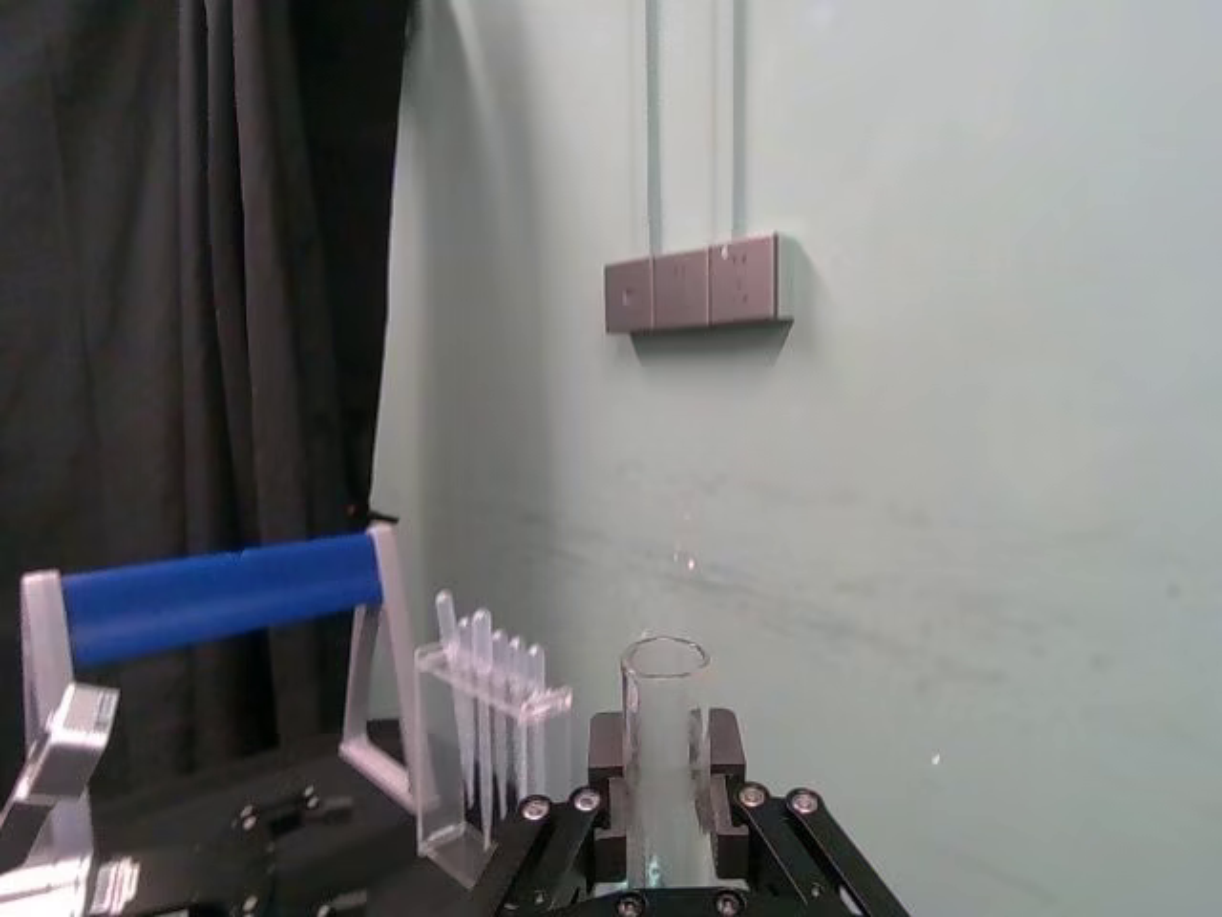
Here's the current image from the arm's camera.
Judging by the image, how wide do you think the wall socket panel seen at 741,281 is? Roughly 3.3 inches.
